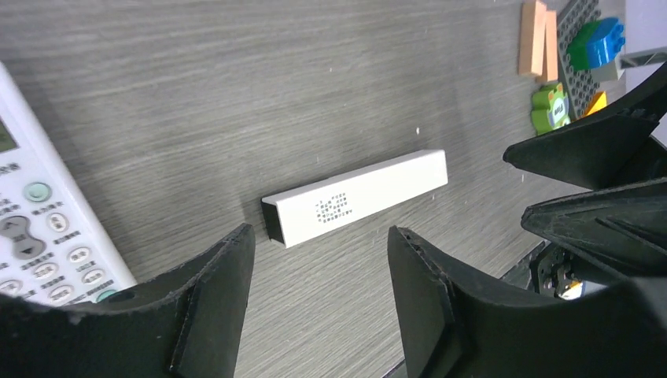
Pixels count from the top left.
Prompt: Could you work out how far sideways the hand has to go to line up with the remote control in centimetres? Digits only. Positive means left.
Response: +11.1

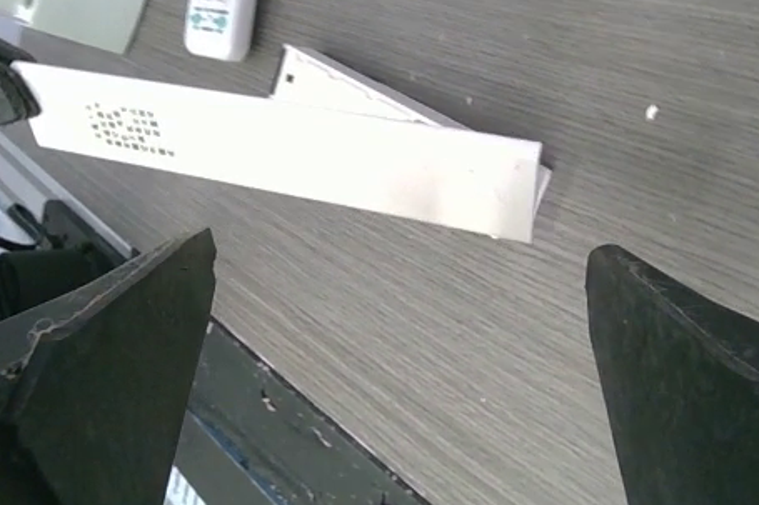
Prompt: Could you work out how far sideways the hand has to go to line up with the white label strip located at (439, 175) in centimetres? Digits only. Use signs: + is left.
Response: -1.0

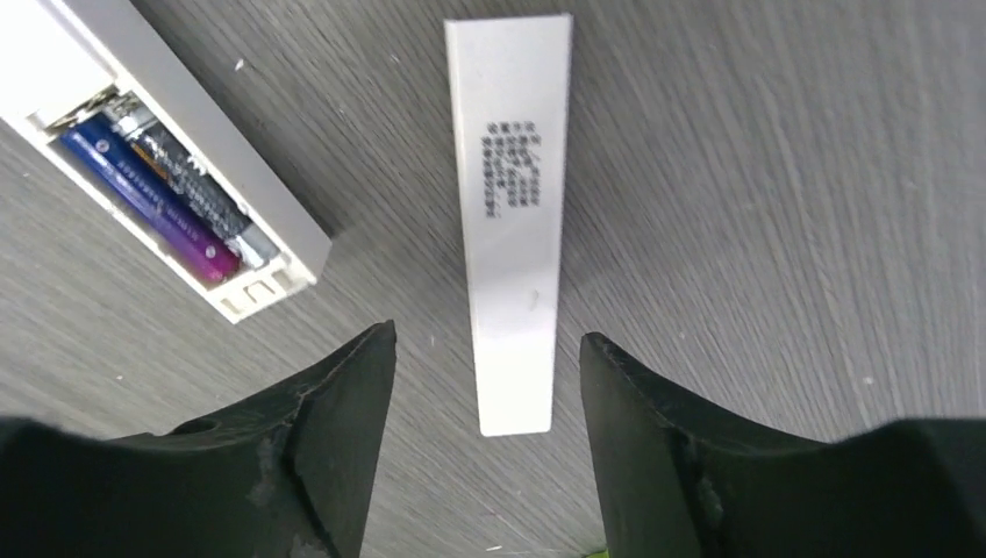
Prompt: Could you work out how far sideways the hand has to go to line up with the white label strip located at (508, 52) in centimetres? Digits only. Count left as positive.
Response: -0.6

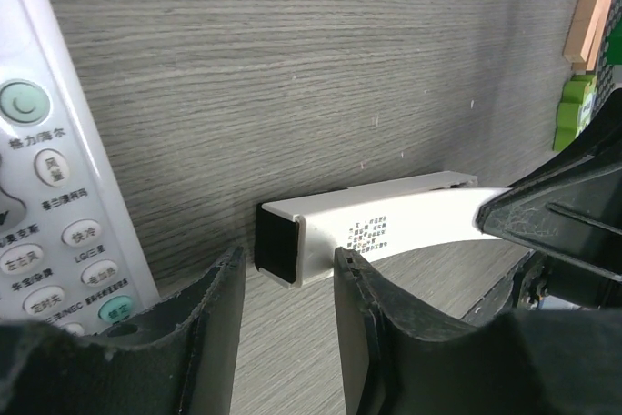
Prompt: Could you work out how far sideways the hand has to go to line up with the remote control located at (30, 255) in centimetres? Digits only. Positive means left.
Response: +5.4

